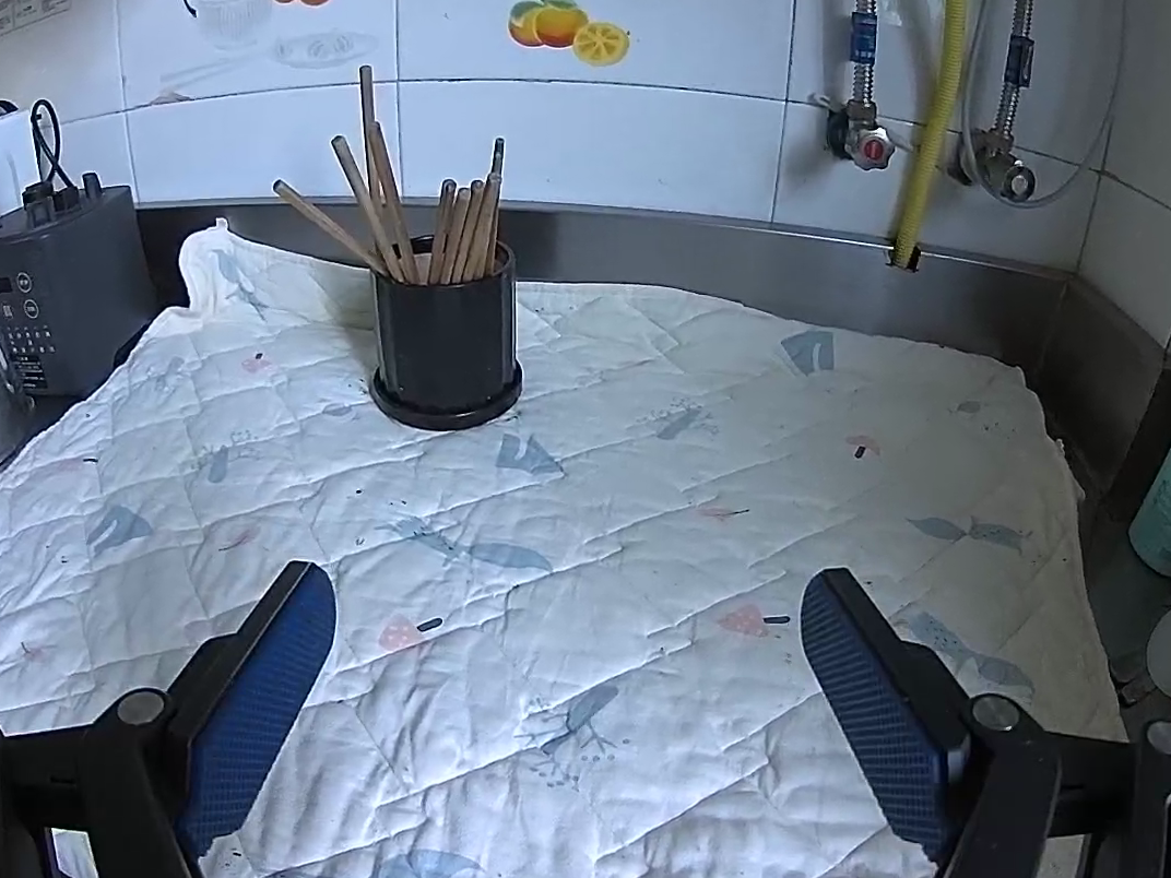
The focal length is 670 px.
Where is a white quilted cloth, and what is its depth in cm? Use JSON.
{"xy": [569, 799], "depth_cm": 24.2}
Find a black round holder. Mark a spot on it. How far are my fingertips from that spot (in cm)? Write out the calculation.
Where the fingertips would meet: at (570, 567), depth: about 12.9 cm
Black round holder: at (448, 341), depth: about 44.5 cm
Ahead = object depth - fingertip depth = 44.5 - 12.9 = 31.6 cm
Right of the fingertips: about -7.9 cm
Down from the fingertips: about -6.4 cm
Straight-line distance = sqrt(ahead^2 + right^2 + down^2) = sqrt(31.6^2 + (-7.9)^2 + (-6.4)^2) = 33.2 cm
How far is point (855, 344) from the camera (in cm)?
53.6
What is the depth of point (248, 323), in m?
0.599
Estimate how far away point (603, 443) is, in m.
0.464
